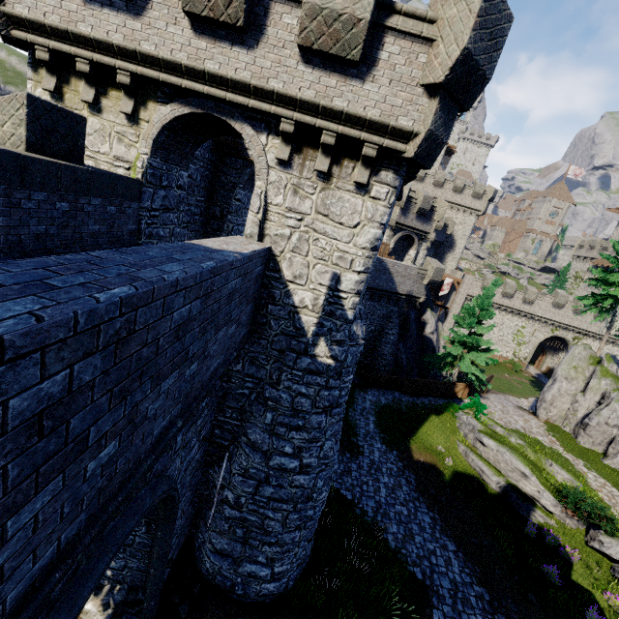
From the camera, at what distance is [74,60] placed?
7.49 meters

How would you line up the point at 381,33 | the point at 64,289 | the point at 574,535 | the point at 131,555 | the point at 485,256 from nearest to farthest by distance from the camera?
the point at 64,289 < the point at 381,33 < the point at 131,555 < the point at 574,535 < the point at 485,256

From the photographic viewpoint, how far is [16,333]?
1.73 m

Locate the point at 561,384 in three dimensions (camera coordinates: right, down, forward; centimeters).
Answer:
(2019, 601, 2480)

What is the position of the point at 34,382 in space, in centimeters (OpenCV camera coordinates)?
(-173, 46, 194)

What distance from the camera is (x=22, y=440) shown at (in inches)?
78.2

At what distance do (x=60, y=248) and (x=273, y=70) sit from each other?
583 cm

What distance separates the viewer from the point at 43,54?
725 cm

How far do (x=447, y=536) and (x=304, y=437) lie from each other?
10.7 m

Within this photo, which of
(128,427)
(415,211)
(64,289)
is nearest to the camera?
(64,289)

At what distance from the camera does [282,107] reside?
7.10 meters

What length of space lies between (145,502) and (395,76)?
382 inches

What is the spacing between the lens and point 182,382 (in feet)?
15.0

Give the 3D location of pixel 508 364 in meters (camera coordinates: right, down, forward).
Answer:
(29.12, 8.01, 45.34)

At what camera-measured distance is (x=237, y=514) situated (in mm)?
9688

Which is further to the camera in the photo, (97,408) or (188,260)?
(188,260)

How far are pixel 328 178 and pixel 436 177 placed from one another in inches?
1775

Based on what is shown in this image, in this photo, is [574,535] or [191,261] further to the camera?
[574,535]

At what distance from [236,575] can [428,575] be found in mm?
7783

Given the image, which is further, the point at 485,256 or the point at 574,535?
the point at 485,256

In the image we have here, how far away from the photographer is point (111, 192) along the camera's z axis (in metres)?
7.07

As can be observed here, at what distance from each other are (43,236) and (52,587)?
554cm

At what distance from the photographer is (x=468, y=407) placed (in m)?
22.1
